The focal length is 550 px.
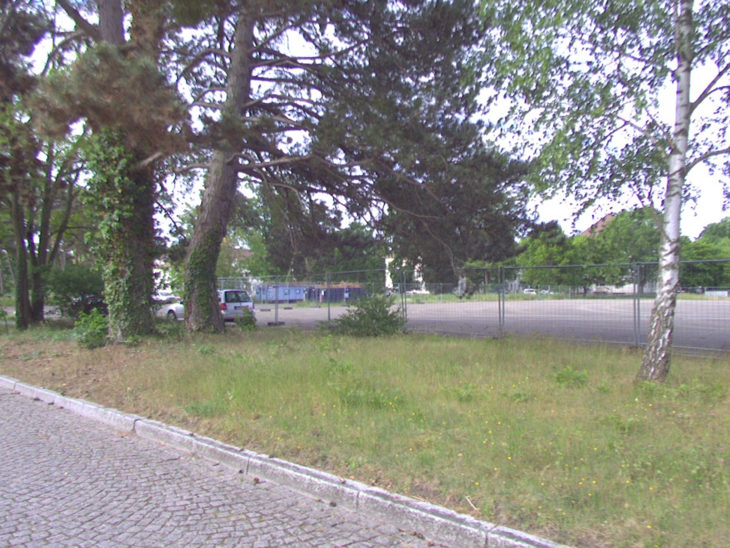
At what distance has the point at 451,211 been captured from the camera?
1214 cm

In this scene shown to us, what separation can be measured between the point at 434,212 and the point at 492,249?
1600 millimetres

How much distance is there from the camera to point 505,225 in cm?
1179

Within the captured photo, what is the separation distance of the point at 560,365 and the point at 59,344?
32.8 feet

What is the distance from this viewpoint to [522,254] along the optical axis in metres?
13.1

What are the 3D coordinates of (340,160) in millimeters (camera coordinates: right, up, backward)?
(-505, 2319, -11604)

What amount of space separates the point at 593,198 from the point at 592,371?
7.99 ft

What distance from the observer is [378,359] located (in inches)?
337

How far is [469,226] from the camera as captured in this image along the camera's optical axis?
480 inches

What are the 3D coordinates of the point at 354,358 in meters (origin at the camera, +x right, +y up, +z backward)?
(-0.16, -1.30, -8.75)

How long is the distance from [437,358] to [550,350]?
3.60 meters

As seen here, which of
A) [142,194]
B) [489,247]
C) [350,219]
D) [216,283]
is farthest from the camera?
[350,219]

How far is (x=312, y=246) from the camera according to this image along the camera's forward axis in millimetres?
20310

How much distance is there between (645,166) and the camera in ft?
24.2

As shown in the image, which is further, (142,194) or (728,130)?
(142,194)

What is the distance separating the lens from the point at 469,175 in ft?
34.1

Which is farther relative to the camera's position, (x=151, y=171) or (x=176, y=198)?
(x=176, y=198)

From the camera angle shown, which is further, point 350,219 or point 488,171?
point 350,219

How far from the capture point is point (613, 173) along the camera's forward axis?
25.9ft

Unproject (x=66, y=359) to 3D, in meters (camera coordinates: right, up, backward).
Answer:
(-5.11, -1.42, -9.64)

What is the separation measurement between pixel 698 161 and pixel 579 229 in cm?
172

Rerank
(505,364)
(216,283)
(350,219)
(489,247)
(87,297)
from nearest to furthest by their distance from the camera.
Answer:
(505,364) → (489,247) → (216,283) → (87,297) → (350,219)

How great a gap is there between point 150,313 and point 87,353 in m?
1.44
